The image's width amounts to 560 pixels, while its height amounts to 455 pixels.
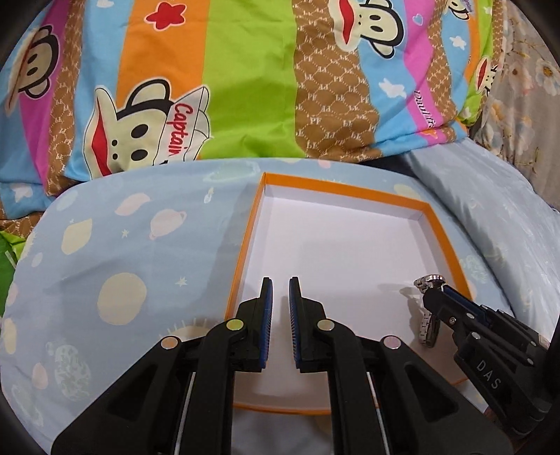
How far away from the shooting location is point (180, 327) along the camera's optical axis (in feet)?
0.428

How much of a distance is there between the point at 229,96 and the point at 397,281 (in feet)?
1.043

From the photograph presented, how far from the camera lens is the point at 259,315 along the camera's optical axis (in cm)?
8.5

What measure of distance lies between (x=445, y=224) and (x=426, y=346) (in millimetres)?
197

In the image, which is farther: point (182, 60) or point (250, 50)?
point (250, 50)

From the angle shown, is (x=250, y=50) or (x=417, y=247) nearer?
(x=417, y=247)

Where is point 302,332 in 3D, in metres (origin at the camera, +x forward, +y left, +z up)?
(0.074, -0.008, -0.040)

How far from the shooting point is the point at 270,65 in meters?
0.262

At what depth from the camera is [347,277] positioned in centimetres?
17.6

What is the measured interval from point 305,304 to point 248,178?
193mm

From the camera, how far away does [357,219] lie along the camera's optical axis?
8.96 inches

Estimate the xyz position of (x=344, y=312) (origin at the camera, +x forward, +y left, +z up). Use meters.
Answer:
(0.154, -0.051, -0.067)

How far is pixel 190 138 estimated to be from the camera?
279 mm

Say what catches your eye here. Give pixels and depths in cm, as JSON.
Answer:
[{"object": "quilt", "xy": [182, 70], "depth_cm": 22.9}]

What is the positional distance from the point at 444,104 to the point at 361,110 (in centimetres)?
33.9

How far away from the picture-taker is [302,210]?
227 millimetres

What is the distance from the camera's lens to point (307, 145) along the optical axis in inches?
12.23

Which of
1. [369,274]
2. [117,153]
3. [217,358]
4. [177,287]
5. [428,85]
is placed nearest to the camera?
[217,358]
